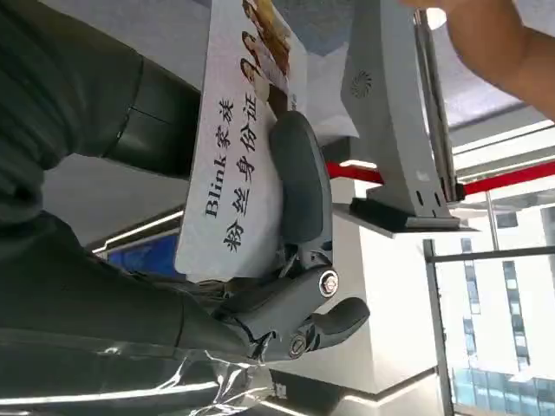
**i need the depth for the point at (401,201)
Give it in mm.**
1117 mm from the camera.

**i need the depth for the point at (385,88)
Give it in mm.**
1191 mm from the camera.

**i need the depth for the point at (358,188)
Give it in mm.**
3254 mm from the camera.

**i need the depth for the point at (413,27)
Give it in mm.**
1353 mm from the camera.

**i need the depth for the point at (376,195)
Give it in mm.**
1198 mm from the camera.

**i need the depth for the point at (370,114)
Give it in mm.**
1238 mm from the camera.

